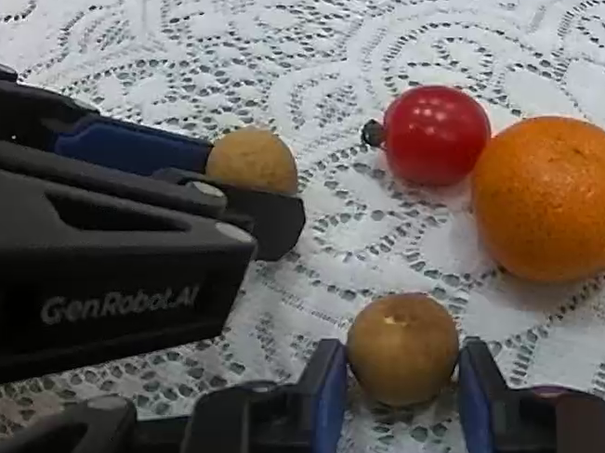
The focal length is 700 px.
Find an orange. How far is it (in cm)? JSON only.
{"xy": [557, 199], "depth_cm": 17.2}
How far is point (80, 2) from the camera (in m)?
0.26
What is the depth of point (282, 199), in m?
0.17
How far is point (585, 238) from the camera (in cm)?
17.1
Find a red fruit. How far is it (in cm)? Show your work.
Pixel: (436, 134)
Edge pixels: (393, 174), (473, 99)
Apparent span = sqrt((473 - 393)^2 + (174 - 99)^2) = 110 px
True span: about 3.2 cm
Depth = focal length * true span / apparent span = 700 * 3.2 / 110 = 20.4 cm
